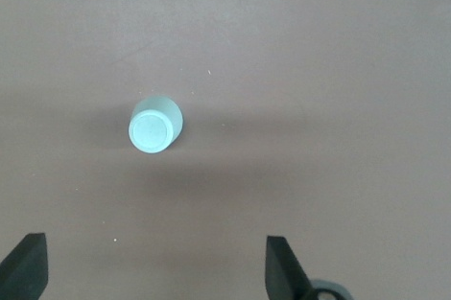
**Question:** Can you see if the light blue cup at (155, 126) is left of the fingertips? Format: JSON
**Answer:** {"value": true}

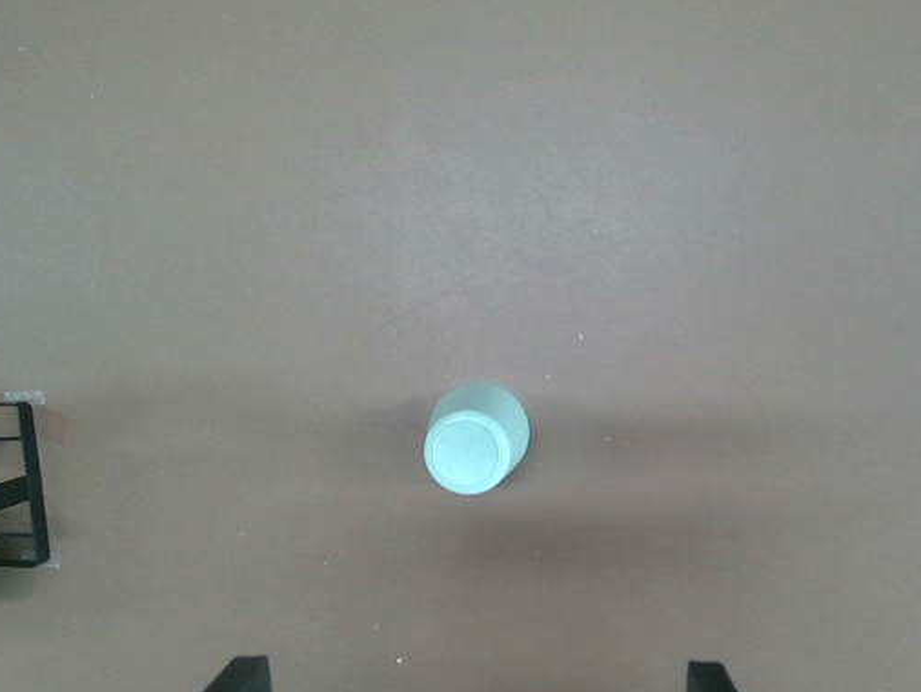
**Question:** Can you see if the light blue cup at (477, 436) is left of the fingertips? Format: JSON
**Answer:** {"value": true}

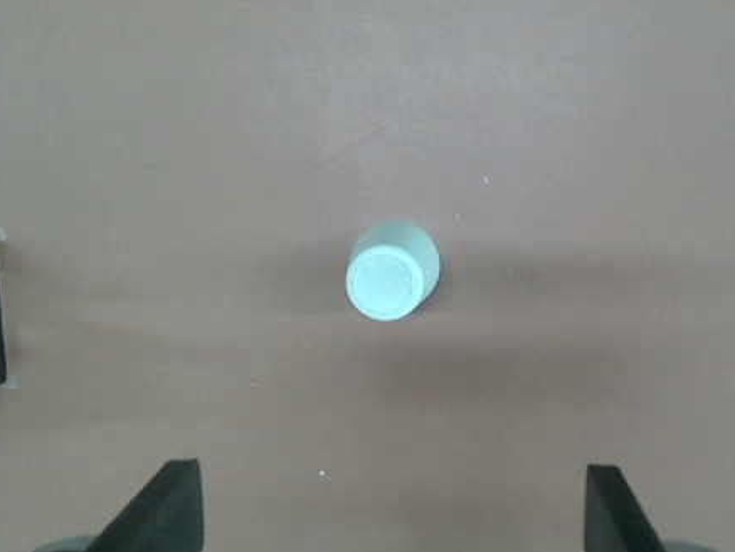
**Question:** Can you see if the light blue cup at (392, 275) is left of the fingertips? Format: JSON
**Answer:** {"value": true}

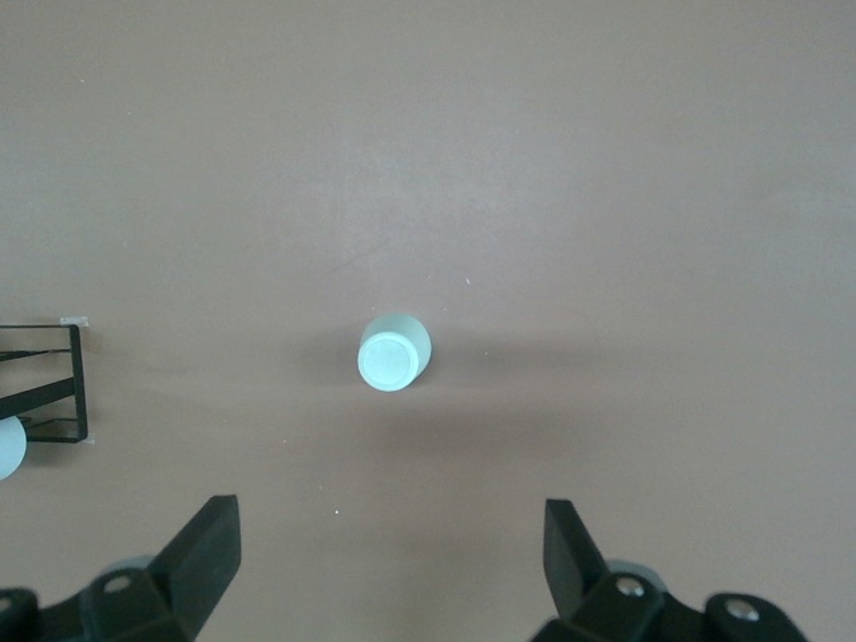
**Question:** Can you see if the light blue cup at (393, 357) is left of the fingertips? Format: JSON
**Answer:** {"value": true}

